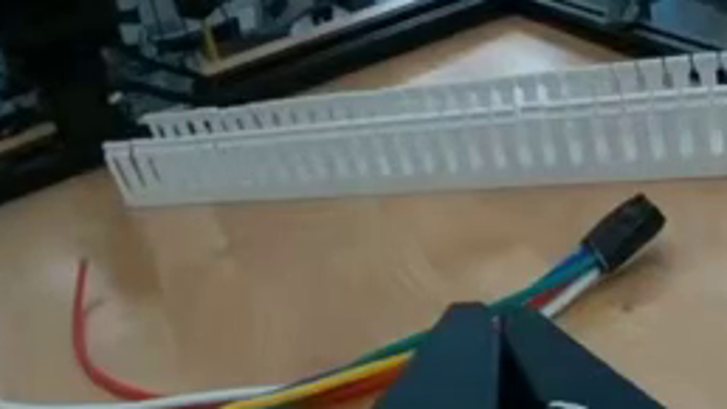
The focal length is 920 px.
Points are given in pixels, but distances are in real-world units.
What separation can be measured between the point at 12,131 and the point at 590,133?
0.524 metres

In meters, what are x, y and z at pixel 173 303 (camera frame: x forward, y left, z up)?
(0.480, 0.098, -0.051)

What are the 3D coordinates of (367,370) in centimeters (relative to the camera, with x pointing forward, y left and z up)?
(38.0, -0.2, -6.8)

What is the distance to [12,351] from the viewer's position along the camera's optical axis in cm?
48.0

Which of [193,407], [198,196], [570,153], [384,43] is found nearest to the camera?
[193,407]

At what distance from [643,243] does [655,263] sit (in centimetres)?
1.1

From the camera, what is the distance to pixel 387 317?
421 millimetres

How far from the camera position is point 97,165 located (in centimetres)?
68.6

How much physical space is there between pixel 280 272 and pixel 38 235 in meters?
0.208

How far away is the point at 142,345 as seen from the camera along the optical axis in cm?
45.1

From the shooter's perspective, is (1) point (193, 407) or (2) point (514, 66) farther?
(2) point (514, 66)

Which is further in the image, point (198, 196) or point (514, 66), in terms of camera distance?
point (514, 66)

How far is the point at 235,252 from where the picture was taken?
514 mm

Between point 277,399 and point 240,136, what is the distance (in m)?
0.223

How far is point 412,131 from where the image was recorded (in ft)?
1.674

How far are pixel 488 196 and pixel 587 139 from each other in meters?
0.060

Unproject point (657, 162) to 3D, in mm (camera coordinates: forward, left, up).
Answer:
(472, -152, 22)

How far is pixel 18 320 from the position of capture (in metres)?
0.506

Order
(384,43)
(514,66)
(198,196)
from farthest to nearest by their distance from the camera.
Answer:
(384,43) → (514,66) → (198,196)

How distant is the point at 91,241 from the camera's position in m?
0.574

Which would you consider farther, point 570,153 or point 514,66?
point 514,66

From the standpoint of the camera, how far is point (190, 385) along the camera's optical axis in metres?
0.412

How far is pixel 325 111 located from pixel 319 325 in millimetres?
189
